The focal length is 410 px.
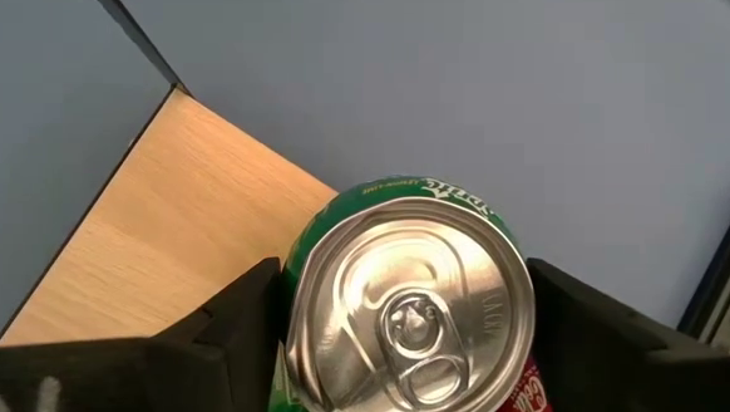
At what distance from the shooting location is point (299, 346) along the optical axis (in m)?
0.08

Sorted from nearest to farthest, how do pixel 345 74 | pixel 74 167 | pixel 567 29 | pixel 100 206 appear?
pixel 100 206 < pixel 74 167 < pixel 345 74 < pixel 567 29

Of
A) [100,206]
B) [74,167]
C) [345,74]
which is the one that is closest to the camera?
[100,206]

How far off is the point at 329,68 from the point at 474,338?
0.726 feet

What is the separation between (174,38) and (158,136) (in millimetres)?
79

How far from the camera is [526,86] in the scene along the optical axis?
0.31 metres

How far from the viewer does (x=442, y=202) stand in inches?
3.35

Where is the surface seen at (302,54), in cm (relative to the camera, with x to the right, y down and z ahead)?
(-4.0, -9.7, 26.1)

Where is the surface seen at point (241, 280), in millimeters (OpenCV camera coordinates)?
(-26, 16, 87)

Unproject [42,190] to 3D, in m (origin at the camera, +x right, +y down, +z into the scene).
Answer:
(-0.175, -0.009, 0.220)

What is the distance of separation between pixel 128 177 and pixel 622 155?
1.168 ft

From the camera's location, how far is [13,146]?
0.22 meters

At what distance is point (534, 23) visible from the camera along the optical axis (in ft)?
1.02

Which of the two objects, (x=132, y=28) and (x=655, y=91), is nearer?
(x=132, y=28)

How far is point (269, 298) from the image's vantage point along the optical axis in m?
0.08

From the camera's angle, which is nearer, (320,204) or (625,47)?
(320,204)

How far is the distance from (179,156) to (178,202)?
0.02 metres

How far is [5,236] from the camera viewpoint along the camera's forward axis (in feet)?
0.70

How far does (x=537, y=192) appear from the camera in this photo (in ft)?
1.02

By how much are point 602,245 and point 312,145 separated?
9.73 inches

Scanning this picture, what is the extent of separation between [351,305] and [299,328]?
0.037 feet

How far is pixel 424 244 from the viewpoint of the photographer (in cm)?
8.5

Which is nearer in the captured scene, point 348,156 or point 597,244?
point 348,156
